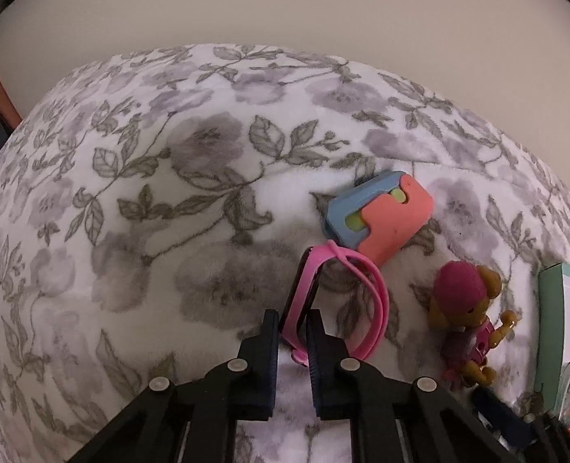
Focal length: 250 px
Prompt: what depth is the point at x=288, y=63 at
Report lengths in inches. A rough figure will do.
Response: Roughly 9 in from the viewpoint.

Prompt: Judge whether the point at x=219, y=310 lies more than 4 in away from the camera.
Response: yes

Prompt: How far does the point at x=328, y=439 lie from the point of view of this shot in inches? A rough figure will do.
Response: Somewhere near 4 in.

